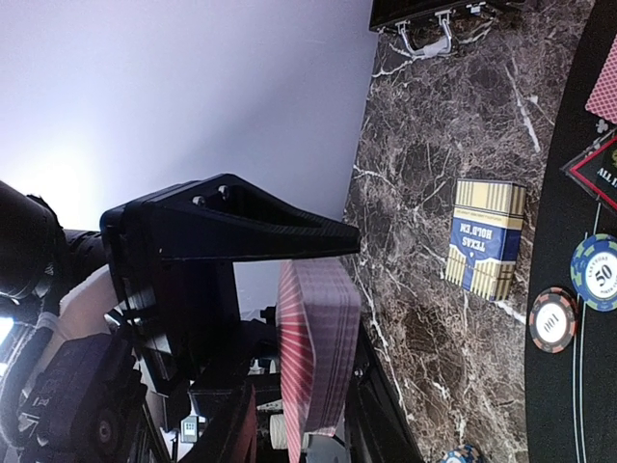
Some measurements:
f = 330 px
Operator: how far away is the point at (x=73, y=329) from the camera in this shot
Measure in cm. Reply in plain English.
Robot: From where the picture was taken, the point at (x=73, y=329) is about 9.9 cm away.
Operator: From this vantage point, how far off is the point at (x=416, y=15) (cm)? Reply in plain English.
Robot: From where the picture was taken, the point at (x=416, y=15) is about 29.6 cm away.
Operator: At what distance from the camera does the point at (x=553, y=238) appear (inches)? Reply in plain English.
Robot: Looking through the camera, the point at (x=553, y=238) is about 7.0 in away.
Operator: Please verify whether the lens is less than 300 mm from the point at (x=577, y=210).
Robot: Yep
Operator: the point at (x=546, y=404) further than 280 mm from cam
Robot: Nope
